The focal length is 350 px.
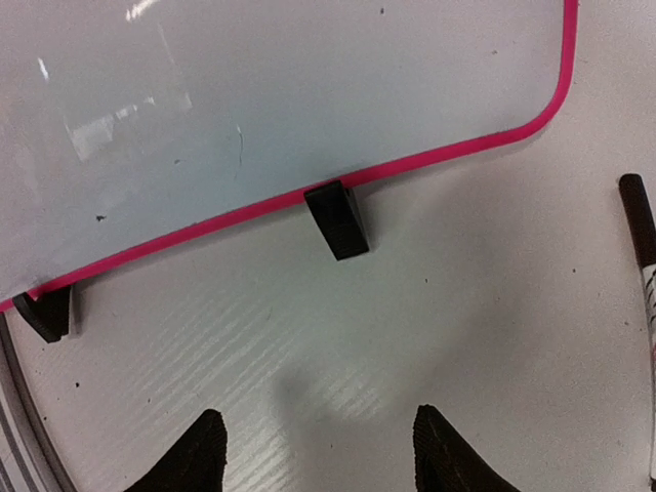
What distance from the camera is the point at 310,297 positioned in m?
0.138

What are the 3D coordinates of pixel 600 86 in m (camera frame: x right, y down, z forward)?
(0.153, -0.088, 0.138)

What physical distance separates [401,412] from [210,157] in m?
0.113

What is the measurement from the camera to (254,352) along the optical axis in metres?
0.136

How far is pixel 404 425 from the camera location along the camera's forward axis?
0.384 ft

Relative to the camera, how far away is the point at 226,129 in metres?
0.103

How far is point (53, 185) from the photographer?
0.332 feet

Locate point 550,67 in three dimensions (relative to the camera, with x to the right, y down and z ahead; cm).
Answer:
(8.3, -6.4, 9.7)

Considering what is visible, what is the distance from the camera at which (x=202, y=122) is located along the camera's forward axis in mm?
99

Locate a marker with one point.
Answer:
(645,278)

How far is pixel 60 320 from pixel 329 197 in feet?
0.503

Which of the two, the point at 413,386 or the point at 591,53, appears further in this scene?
the point at 591,53

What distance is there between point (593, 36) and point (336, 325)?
23.2 cm

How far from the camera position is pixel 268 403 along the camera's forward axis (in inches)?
5.10

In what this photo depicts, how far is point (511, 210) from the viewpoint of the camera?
13.1cm

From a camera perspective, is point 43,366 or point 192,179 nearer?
point 192,179

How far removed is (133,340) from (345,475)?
0.113 meters

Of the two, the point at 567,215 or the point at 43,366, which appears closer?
the point at 567,215
